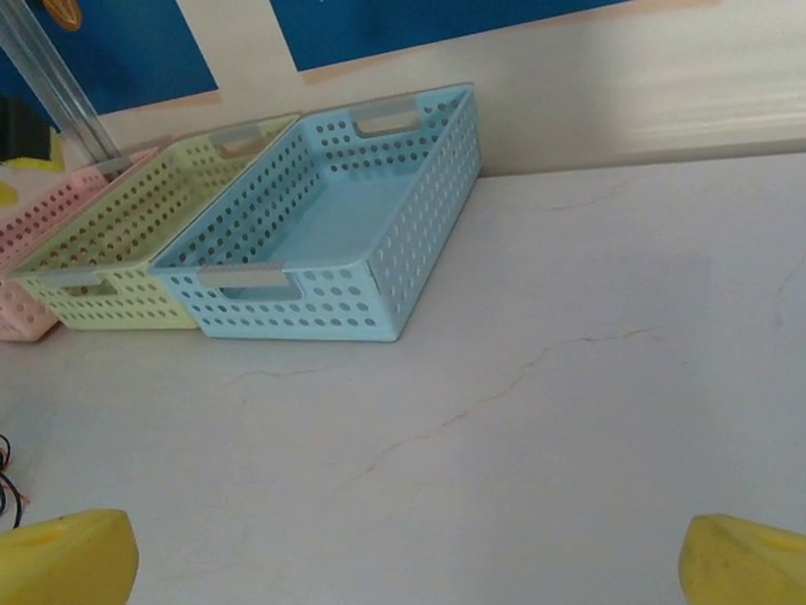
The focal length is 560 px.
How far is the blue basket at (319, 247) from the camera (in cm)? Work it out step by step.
True span: about 30.9 cm
Edges: (234, 336), (475, 108)
Span in pixels = sqrt((475 - 234)^2 + (336 - 108)^2) = 332 px
Depth = focal length * true span / span in pixels = 560 * 30.9 / 332 = 52.1 cm
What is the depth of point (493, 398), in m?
0.35
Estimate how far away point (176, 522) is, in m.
0.35
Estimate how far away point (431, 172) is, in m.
0.45
